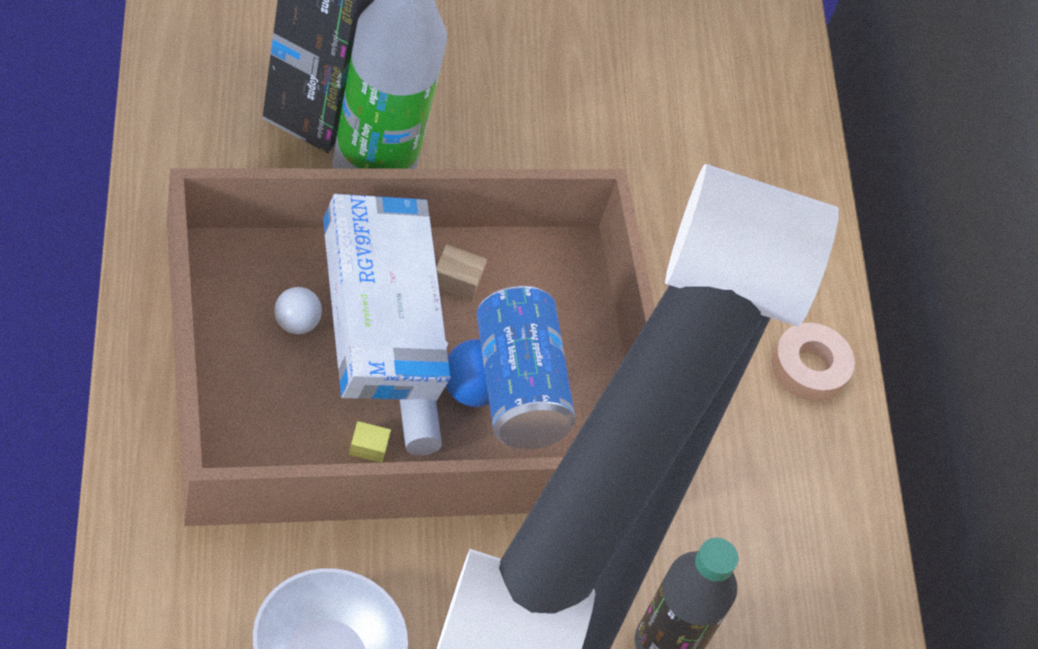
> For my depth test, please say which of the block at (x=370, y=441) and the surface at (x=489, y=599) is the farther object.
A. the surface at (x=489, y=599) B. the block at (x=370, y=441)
B
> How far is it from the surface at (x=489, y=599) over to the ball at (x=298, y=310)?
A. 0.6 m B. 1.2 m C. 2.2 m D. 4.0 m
A
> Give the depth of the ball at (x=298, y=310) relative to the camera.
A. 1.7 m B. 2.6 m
A
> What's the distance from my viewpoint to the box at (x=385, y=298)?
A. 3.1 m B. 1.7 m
B
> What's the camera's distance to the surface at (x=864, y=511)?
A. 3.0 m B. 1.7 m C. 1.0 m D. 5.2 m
B
